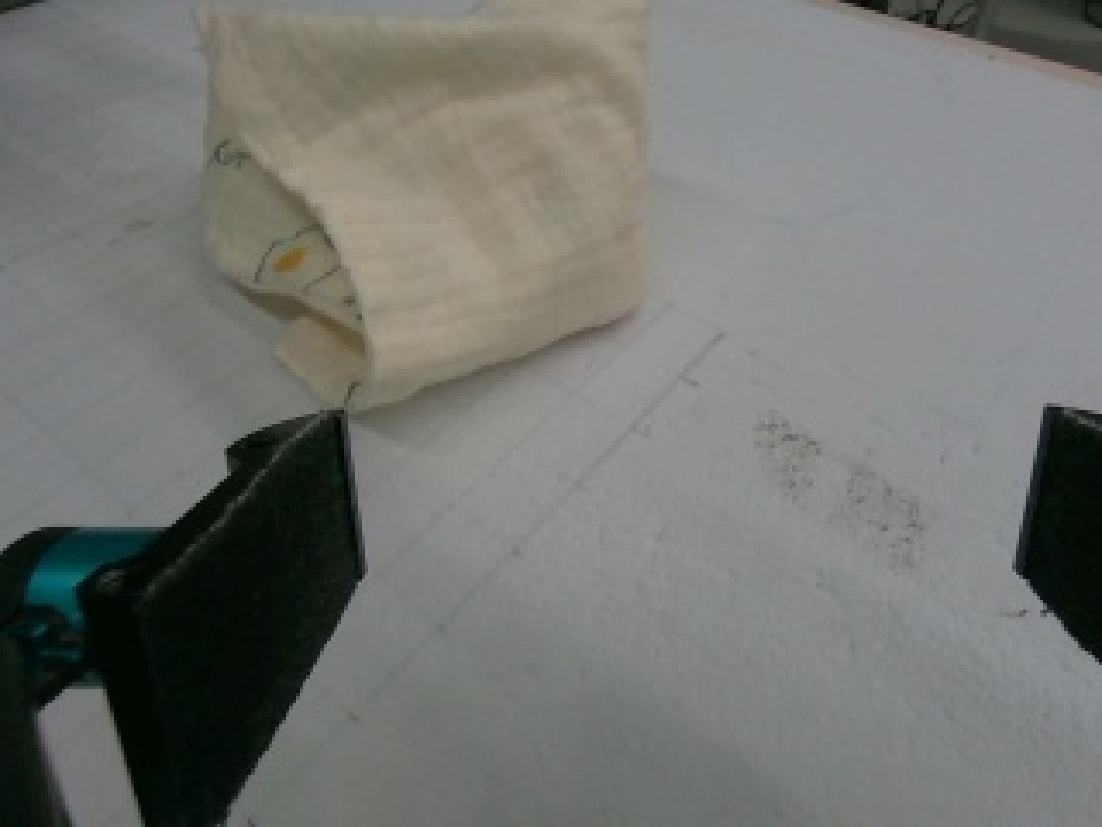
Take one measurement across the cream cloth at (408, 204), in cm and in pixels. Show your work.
True span ~ 12.9 cm
Edges: (205, 210), (643, 199)
Apparent span = sqrt((643 - 205)**2 + (210 - 199)**2) = 438 px
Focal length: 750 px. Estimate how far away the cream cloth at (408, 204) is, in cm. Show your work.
Distance = focal length * true span / apparent span = 750 * 12.9 / 438 = 22.1 cm
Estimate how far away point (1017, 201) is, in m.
0.283
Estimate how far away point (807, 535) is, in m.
0.181
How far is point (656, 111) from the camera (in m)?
0.320
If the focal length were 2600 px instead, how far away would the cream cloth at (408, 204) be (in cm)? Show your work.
Distance = focal length * true span / apparent span = 2600 * 12.9 / 438 = 76.6 cm
